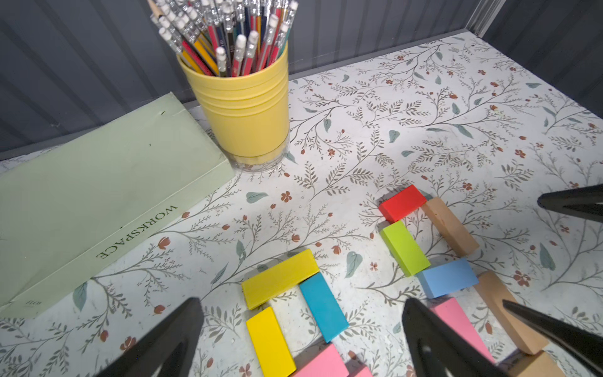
side shift to align with the yellow block	left 1.0 in
the yellow block depth	9.8 in
